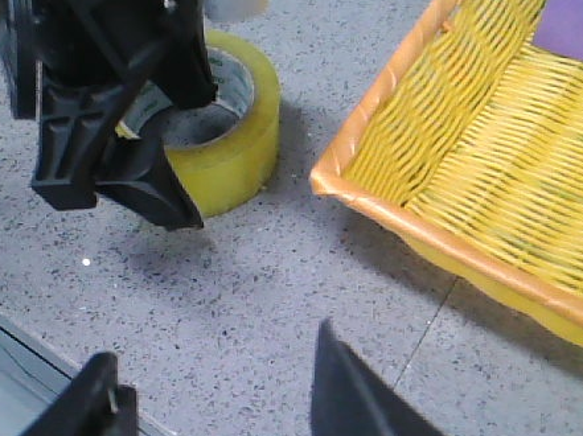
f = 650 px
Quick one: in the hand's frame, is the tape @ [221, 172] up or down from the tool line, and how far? down by 30 mm
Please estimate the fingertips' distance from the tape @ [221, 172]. ~243 mm
